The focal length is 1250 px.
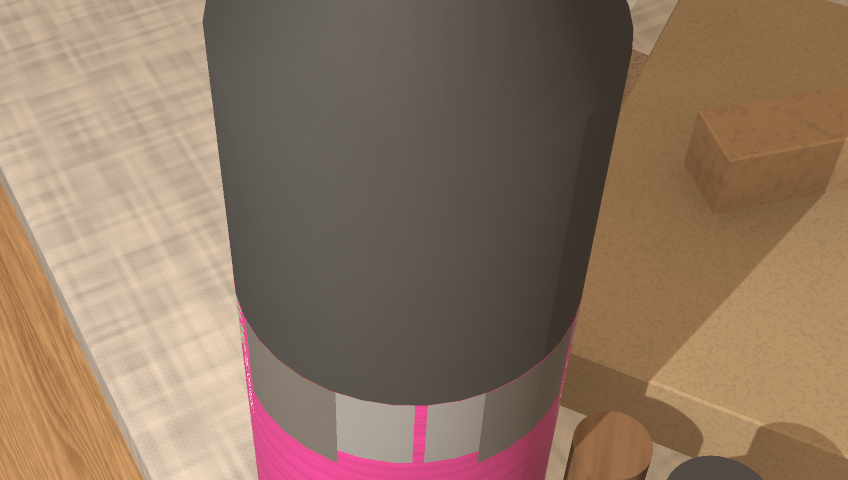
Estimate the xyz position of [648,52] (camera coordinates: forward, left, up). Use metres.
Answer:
(0.613, -0.110, 0.092)

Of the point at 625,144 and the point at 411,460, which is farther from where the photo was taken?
the point at 625,144

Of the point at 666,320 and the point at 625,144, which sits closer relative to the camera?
the point at 666,320

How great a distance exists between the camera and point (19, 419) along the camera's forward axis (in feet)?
3.947

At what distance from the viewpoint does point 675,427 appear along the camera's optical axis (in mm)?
400

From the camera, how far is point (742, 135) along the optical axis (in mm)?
426

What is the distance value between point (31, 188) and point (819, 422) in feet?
1.110

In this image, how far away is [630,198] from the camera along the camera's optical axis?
1.450 ft

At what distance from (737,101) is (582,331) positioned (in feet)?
0.432

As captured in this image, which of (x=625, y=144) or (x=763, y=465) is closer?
(x=763, y=465)

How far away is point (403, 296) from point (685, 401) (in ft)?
0.533

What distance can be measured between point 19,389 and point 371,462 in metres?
1.002

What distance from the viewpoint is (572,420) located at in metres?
0.469

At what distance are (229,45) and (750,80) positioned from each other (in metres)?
0.298

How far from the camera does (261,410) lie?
1.061 feet

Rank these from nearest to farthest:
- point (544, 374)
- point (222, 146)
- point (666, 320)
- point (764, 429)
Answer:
point (222, 146), point (544, 374), point (764, 429), point (666, 320)

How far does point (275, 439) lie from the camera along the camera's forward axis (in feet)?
1.065

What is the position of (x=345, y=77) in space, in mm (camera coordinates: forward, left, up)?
(224, 14, 29)

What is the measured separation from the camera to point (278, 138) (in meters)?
0.235

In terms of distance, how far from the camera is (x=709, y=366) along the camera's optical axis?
0.394m

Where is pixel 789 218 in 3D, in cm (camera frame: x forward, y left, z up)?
(43.8, -12.8, 0.8)

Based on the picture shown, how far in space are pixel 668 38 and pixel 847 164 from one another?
9.8 centimetres

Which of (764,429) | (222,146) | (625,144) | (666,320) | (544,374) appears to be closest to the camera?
(222,146)
